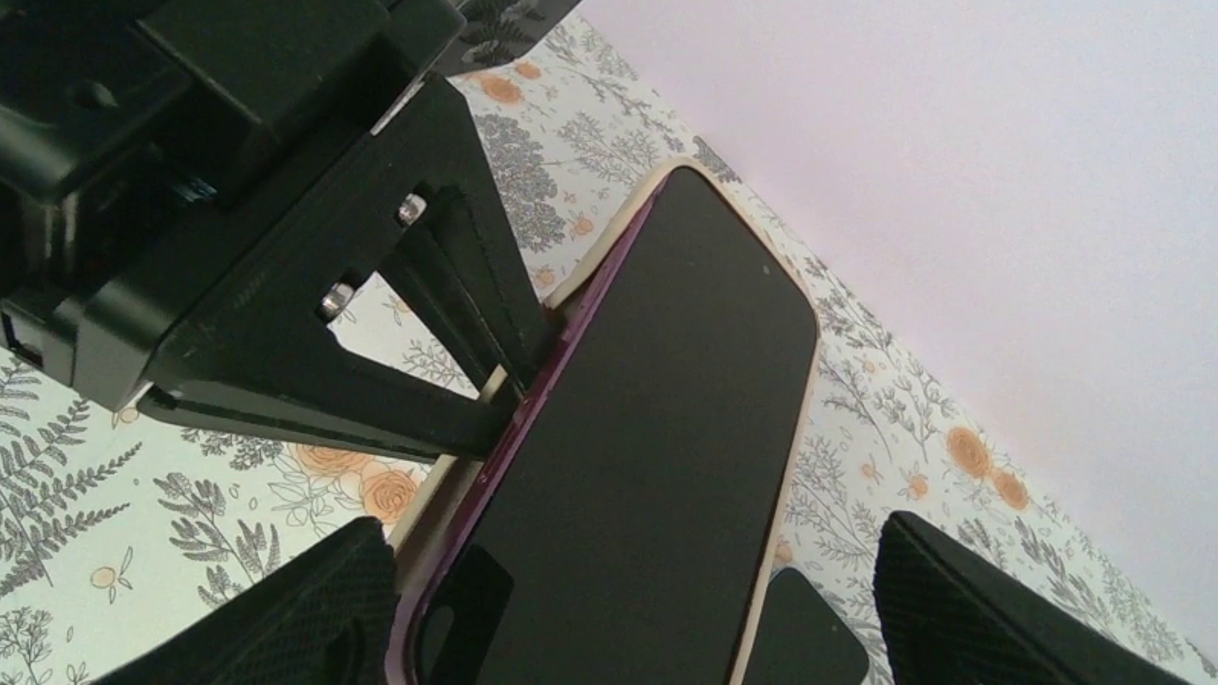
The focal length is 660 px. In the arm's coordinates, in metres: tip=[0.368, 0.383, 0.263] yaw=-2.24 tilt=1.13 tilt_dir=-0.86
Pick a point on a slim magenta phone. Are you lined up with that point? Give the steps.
Slim magenta phone: pixel (596, 586)
Where the gripper would land if lowered straight down: (585, 603)
Gap right in the image ≈ 0.002 m
Gap up in the image ≈ 0.003 m
Image right, in the arm's axes = (cos(yaw), sin(yaw)) = (cos(-2.24), sin(-2.24)) = (-0.620, -0.784)
Image up, in the arm's axes = (-sin(yaw), cos(yaw)) = (0.784, -0.620)
Move = gap right × image right + gap up × image up = 0.002 × (-0.620, -0.784) + 0.003 × (0.784, -0.620) = (0.001, -0.003) m
Goal = tip + move = (0.368, 0.383) + (0.001, -0.003) = (0.369, 0.380) m
Length of the move = √(0.001² + (-0.003)²) = 0.003 m
Lined up (within 0.02 m)? 0.003 < 0.02, so yes
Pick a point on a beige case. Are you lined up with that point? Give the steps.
Beige case: pixel (417, 533)
Where the gripper would land if lowered straight down: (585, 603)
Gap right in the image ≈ -0.031 m
Gap up in the image ≈ 0.009 m
Image right, in the arm's axes = (cos(yaw), sin(yaw)) = (cos(-2.24), sin(-2.24)) = (-0.620, -0.784)
Image up, in the arm's axes = (-sin(yaw), cos(yaw)) = (0.784, -0.620)
Move = gap right × image right + gap up × image up = -0.031 × (-0.620, -0.784) + 0.009 × (0.784, -0.620) = (0.026, 0.019) m
Goal = tip + move = (0.368, 0.383) + (0.026, 0.019) = (0.394, 0.402) m
Length of the move = √(0.026² + 0.019²) = 0.032 m
Lined up (within 0.02 m)? 0.032 ≥ 0.02, so no
